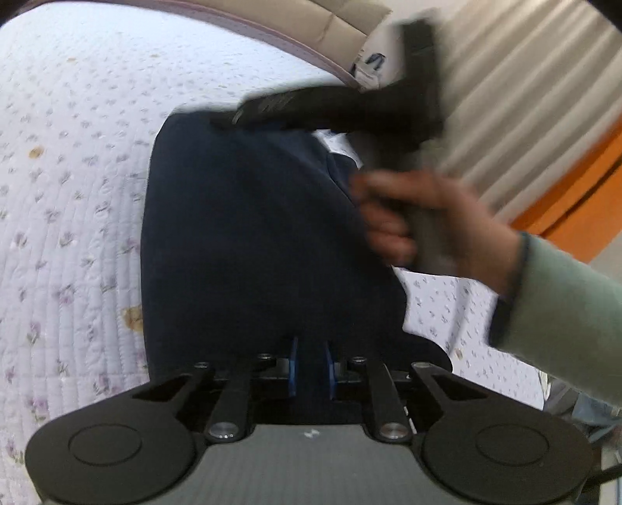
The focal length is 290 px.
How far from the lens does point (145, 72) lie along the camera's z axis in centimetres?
34.9

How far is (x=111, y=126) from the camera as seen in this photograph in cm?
23.7

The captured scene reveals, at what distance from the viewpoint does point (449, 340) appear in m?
0.365

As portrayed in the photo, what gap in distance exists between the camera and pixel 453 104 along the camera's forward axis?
4.448ft

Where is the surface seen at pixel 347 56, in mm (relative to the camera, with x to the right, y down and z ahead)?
(196, -1357, 1382)

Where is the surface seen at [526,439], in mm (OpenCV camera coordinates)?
(50, 38, 46)

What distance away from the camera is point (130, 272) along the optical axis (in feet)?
0.574

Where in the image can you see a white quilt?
(69,163)

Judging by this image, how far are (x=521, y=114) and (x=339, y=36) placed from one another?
1.115 meters

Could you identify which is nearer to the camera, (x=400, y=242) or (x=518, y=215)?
(x=400, y=242)

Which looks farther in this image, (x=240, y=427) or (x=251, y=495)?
(x=240, y=427)

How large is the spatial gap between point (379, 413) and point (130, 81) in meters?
0.525

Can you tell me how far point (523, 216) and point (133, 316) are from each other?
1560mm

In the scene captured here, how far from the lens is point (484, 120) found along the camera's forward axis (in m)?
1.223

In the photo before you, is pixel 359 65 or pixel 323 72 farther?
pixel 359 65

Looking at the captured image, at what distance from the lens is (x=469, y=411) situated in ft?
0.203

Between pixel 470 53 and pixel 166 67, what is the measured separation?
1760 mm

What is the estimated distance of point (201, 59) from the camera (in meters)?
0.519
